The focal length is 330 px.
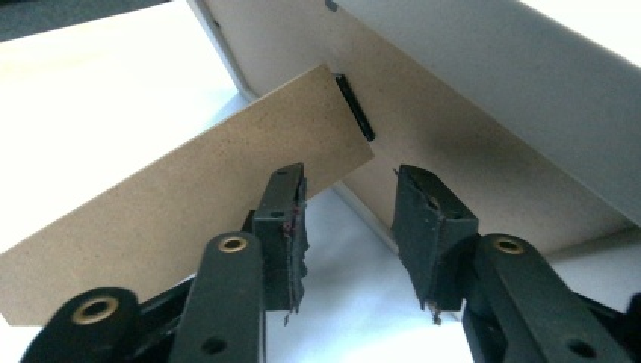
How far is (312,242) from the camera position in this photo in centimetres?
22.3

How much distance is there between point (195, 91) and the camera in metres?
0.29

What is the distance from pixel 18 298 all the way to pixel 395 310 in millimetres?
183

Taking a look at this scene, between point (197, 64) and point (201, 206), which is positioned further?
point (197, 64)

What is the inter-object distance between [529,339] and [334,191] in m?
0.20

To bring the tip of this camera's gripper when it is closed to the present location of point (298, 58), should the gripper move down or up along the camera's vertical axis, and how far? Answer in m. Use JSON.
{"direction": "up", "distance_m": 0.068}

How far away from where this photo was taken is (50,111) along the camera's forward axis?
0.818ft

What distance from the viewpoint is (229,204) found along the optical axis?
0.13 metres

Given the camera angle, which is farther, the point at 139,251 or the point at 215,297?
the point at 139,251

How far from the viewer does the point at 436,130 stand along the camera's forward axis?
0.12 m

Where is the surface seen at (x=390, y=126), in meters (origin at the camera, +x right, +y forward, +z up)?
(0.031, 0.144, 0.024)

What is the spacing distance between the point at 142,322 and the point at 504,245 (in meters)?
0.07

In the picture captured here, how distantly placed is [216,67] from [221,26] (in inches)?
3.28

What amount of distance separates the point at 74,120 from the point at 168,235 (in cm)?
18.8

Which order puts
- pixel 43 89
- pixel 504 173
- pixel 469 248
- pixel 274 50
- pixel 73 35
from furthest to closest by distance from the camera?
pixel 73 35, pixel 43 89, pixel 274 50, pixel 504 173, pixel 469 248

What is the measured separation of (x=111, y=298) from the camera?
60 millimetres

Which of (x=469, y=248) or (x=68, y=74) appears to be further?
(x=68, y=74)

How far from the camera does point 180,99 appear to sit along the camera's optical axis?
28.2 centimetres

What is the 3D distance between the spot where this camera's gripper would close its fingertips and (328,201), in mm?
134

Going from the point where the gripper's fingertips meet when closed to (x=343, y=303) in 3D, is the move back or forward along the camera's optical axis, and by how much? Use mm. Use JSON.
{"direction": "forward", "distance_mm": 90}

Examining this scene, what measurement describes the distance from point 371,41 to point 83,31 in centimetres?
37.1

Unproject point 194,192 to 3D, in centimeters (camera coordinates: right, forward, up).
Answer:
(-4.8, 12.4, -0.4)

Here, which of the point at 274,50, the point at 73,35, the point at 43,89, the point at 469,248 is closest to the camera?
the point at 469,248

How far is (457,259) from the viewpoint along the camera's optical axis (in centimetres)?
7.7

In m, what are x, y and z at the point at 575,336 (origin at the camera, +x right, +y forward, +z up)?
(0.038, 0.048, -0.023)

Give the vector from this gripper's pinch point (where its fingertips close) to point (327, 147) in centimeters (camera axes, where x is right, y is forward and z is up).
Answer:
(-0.7, 3.1, 1.7)

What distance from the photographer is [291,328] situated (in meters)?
0.19
